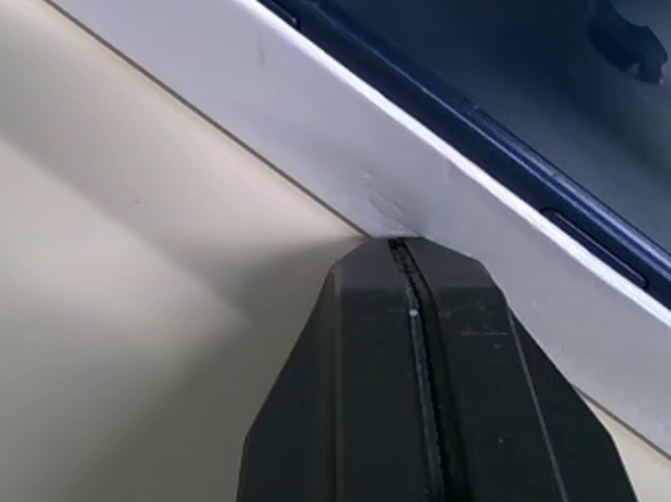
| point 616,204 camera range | 9.8 cm |
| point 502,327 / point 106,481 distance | 4.1 cm |
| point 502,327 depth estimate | 7.3 cm |
